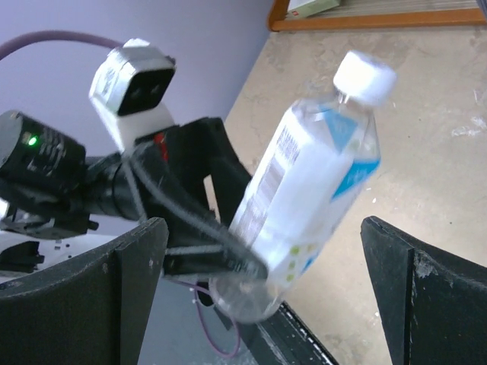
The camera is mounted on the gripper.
Question: Would you say the white cap is less than 0.042 m from the gripper's fingertips?
Answer: No

Question: Does the bottle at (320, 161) lie closer than 0.068 m to the tips of the claw?
Answer: Yes

